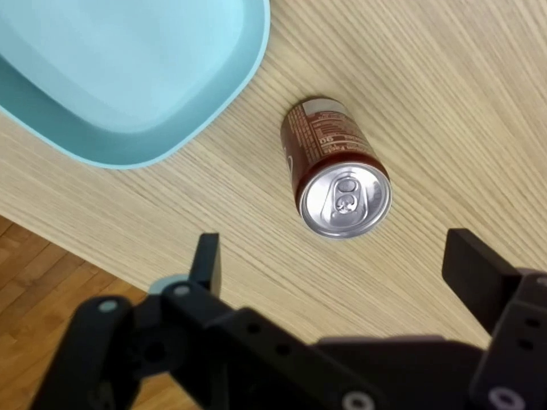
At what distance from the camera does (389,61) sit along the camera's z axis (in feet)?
0.98

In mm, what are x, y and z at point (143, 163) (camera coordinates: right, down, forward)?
(-93, -30, 296)

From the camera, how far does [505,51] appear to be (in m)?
0.30

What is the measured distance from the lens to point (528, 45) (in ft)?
0.98

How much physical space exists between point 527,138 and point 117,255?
0.36 m

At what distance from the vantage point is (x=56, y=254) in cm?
126.3

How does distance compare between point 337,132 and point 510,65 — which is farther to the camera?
point 510,65

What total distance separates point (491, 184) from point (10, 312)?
154.5 cm

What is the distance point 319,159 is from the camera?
0.759 feet

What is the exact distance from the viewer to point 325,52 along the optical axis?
0.959 feet

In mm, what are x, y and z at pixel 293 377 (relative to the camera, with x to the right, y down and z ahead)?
(4, 32, 77)

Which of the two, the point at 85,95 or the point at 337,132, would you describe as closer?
the point at 337,132

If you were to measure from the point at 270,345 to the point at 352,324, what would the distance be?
0.39m

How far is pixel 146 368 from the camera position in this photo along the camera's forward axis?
0.12m

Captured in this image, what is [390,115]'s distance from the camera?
1.056 feet

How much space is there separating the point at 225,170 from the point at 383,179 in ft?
0.48

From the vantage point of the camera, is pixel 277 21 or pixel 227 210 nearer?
pixel 277 21
